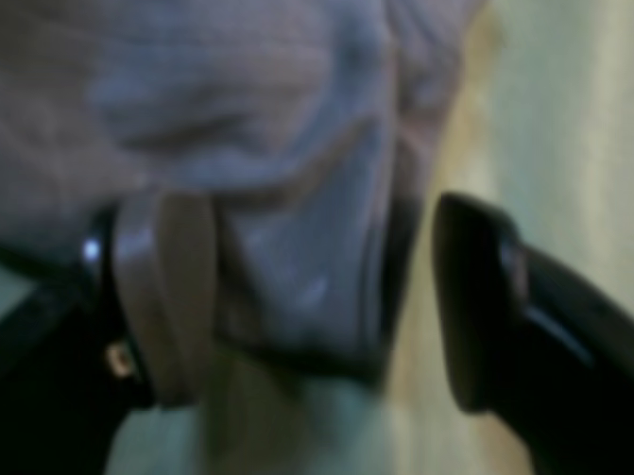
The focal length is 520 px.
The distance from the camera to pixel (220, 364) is 113 mm.
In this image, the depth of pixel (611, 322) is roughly 70 mm.
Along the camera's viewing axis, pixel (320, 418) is 121 mm out.
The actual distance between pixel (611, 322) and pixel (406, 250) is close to 47 mm.
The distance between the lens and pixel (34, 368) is 69 mm.
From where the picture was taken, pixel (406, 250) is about 111 mm away.
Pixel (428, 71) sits 116 mm from the camera.
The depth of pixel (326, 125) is 108 mm.
